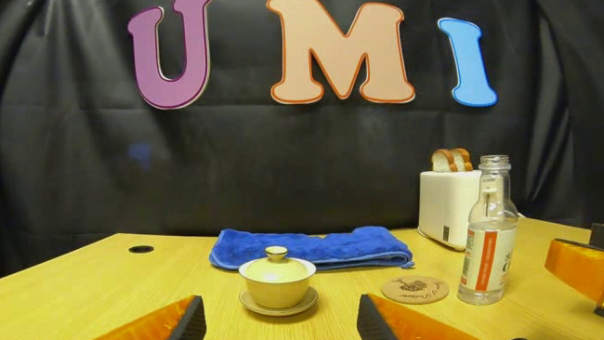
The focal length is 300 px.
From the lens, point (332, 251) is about 43.8 centimetres away.
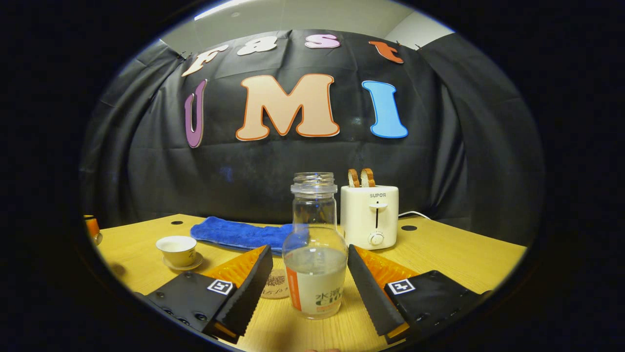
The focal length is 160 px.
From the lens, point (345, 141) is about 54.2 centimetres away.
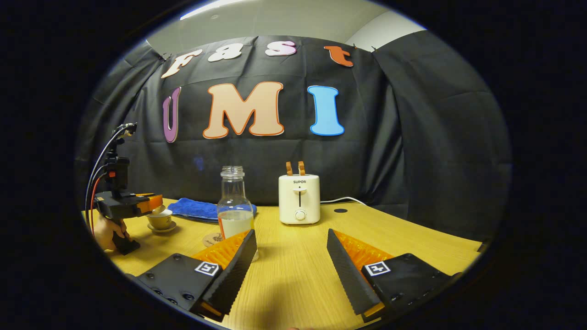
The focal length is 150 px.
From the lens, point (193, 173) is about 61.8 centimetres away.
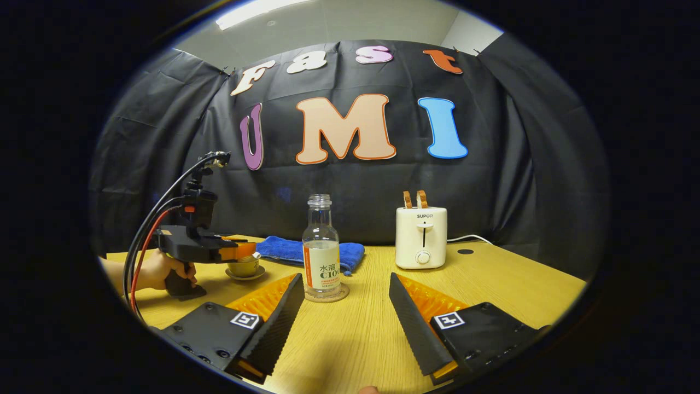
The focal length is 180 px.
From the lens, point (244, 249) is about 29.6 centimetres away.
